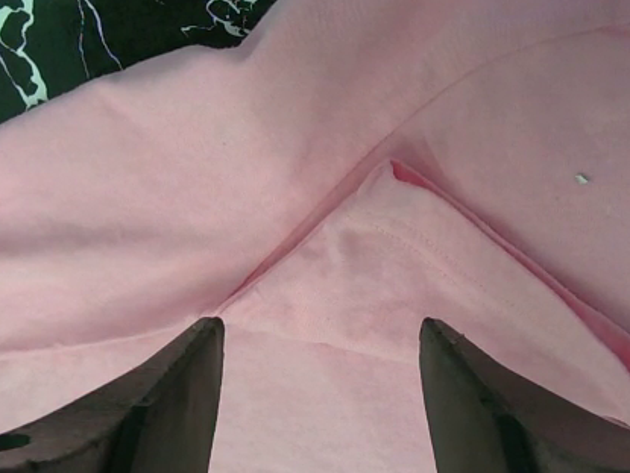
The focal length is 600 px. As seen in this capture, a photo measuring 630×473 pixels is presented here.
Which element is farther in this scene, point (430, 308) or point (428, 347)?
point (430, 308)

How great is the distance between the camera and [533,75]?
0.173 m

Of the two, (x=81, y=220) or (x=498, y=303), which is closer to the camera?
(x=498, y=303)

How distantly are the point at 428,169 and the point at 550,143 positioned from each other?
38 mm

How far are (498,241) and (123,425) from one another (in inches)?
5.78

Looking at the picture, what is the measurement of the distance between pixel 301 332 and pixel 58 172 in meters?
0.125

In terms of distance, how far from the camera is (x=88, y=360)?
30.6cm

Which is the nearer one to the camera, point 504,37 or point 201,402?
point 201,402

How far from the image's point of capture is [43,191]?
264 mm

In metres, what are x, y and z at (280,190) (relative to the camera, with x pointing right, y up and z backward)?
(-0.013, 0.017, -0.216)

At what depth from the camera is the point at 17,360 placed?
328mm

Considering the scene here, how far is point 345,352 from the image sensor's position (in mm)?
242

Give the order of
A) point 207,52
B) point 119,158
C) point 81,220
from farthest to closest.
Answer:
point 81,220 → point 119,158 → point 207,52

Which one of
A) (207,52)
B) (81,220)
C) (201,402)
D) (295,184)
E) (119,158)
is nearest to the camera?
(201,402)

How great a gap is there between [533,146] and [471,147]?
19mm

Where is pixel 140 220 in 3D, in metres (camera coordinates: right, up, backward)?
(-0.073, 0.007, -0.249)

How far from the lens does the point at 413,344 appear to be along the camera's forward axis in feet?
0.723

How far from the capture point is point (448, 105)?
0.186 meters

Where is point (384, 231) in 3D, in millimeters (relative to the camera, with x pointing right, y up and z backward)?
(24, 2, -204)

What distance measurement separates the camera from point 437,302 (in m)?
0.212

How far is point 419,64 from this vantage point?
18.3 cm

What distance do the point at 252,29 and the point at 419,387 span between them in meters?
0.149

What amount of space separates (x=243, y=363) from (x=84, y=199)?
0.100 m
